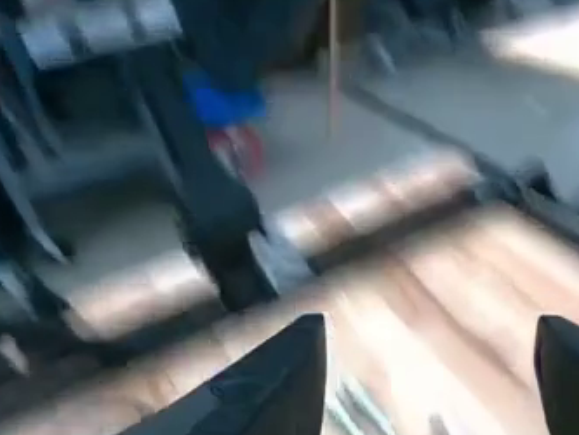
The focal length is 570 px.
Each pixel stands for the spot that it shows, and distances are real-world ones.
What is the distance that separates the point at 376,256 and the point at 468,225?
0.135 metres

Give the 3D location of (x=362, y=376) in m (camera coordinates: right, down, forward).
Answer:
(0.073, 0.157, 0.545)

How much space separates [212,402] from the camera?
7.0 centimetres

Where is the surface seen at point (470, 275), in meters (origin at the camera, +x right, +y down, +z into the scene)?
(0.212, 0.068, 0.633)

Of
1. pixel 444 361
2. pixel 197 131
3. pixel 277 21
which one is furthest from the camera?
pixel 197 131

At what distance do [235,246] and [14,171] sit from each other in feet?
6.711

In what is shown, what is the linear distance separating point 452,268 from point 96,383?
41.5 centimetres

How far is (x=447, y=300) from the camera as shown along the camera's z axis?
608mm

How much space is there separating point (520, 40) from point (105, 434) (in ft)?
4.237

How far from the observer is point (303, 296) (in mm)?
675

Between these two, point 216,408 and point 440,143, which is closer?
point 216,408

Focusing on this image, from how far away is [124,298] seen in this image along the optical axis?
762mm

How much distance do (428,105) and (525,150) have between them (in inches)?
33.34

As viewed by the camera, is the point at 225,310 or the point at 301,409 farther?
the point at 225,310

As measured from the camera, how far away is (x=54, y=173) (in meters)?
2.611

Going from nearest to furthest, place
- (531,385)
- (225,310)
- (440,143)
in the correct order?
(531,385)
(225,310)
(440,143)

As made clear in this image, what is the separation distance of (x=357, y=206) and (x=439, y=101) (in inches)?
104.66

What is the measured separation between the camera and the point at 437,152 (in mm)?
2711

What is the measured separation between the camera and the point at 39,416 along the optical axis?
24.32 inches

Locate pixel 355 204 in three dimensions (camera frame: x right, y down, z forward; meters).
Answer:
(0.099, -0.019, 0.824)

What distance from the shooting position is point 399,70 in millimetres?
3871

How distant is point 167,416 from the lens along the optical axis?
0.220ft

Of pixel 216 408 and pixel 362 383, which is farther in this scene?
pixel 362 383
